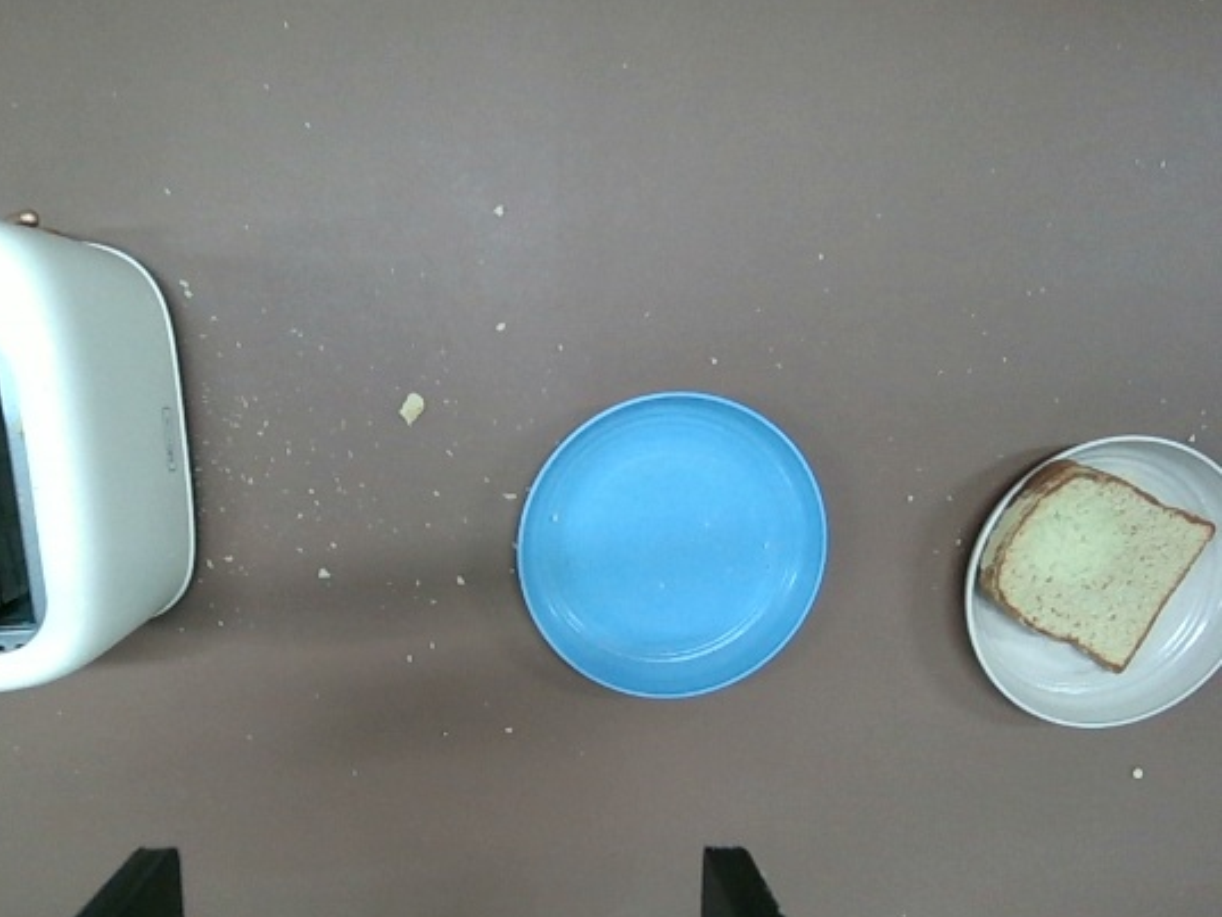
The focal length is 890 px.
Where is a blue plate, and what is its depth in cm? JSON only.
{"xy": [672, 529], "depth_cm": 58.0}
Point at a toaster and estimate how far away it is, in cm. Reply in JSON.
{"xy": [26, 340], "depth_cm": 39.2}
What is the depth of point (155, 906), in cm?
13.9
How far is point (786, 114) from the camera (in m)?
0.539
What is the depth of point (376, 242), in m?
0.543
